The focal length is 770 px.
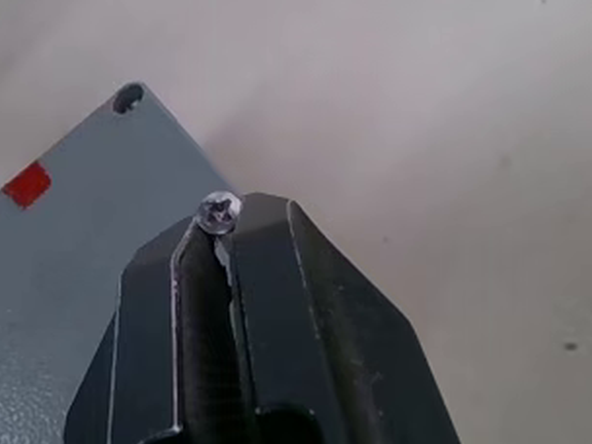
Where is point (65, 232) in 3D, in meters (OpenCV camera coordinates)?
(-0.042, 0.002, 0.136)

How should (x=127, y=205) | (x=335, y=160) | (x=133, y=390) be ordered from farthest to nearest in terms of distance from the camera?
(x=335, y=160), (x=127, y=205), (x=133, y=390)

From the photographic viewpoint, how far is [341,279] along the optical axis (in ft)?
0.257

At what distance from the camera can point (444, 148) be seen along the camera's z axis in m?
0.192

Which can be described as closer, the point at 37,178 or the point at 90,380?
the point at 90,380

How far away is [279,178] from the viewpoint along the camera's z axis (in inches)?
7.61

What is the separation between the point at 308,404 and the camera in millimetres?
63

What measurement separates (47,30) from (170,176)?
0.138m

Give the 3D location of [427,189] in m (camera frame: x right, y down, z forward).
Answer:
(0.030, -0.008, 0.185)

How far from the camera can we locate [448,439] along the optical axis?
2.66 inches

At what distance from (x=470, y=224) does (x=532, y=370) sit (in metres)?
0.036

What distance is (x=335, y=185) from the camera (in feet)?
0.621

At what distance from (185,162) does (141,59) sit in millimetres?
97

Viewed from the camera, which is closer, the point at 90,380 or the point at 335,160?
the point at 90,380

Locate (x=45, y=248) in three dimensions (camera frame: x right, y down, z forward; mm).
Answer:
(-46, 5, 135)

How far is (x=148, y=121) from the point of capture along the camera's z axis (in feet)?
0.490

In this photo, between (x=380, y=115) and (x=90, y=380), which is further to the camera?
(x=380, y=115)

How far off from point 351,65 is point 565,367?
97 millimetres

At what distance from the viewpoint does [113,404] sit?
0.219 feet

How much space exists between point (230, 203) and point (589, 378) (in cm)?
8.8

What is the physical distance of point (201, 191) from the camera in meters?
0.138

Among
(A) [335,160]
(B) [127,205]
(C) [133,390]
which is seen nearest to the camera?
(C) [133,390]
